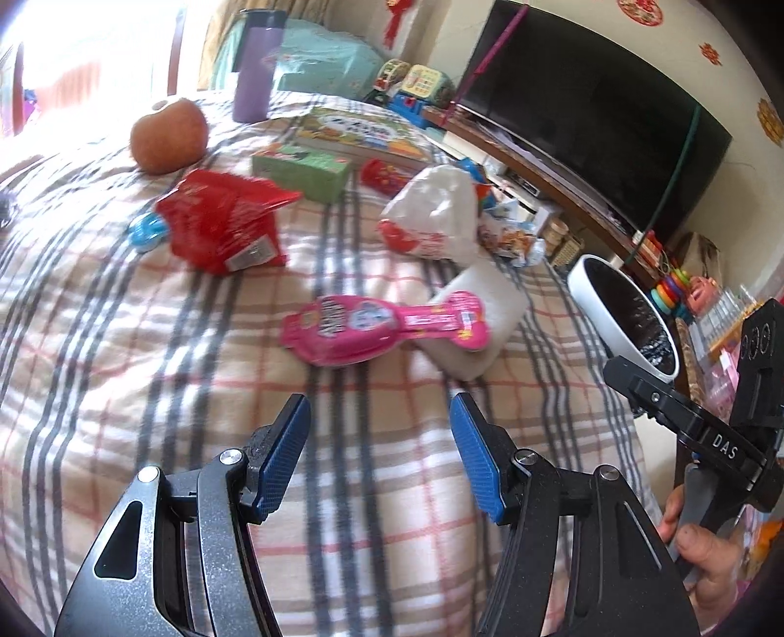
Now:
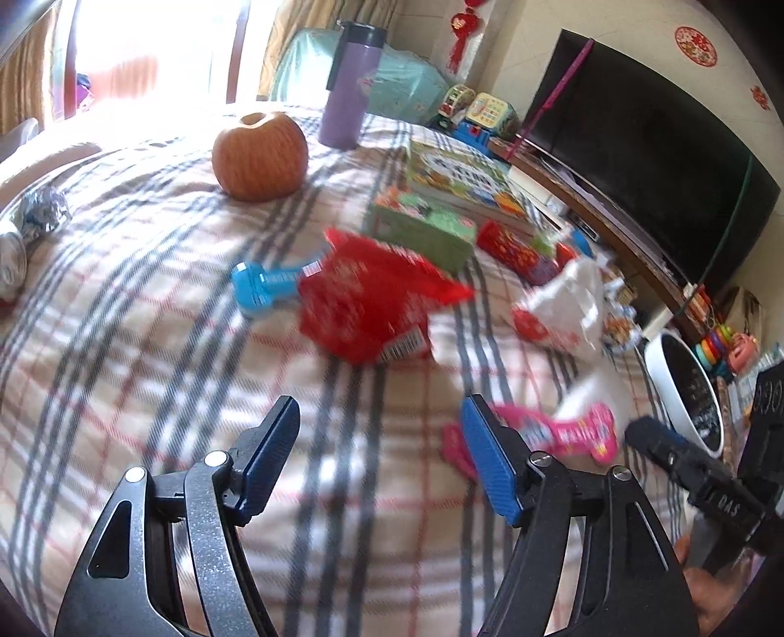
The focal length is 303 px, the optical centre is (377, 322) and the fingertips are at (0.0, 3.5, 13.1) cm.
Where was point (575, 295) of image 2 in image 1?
[427, 194]
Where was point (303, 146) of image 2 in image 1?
[201, 122]
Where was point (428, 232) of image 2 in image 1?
[299, 171]
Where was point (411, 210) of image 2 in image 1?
[286, 156]
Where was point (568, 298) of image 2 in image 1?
[420, 198]
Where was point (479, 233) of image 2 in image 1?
[361, 171]
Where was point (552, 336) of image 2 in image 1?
[418, 241]
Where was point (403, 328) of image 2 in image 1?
[247, 237]
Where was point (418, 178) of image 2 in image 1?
[307, 134]
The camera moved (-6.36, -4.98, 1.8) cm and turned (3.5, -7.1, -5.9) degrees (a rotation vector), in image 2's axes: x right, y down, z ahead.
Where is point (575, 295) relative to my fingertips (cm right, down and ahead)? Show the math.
Same point in image 1: (427, 194)
Lens distortion: too large to triangulate
Estimated depth ≈ 16.1 cm
Right of the camera ≈ 12.6 cm
Down from the camera ≈ -1.7 cm
Offset = (right, down, depth) - fingertips = (12.6, -1.7, 16.1) - (0.0, 3.5, 13.1) = (12.6, -5.2, 3.0) cm
Between the fingers? no
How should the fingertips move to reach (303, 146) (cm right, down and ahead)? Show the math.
Same point in image 1: (201, 122)
Lens distortion: too large to triangulate
Estimated depth ≈ 23.7 cm
Right of the camera ≈ -6.8 cm
Down from the camera ≈ -16.1 cm
Offset = (right, down, depth) - fingertips = (-6.8, -16.1, 23.7) - (0.0, 3.5, 13.1) = (-6.8, -19.6, 10.6) cm
Between the fingers? no
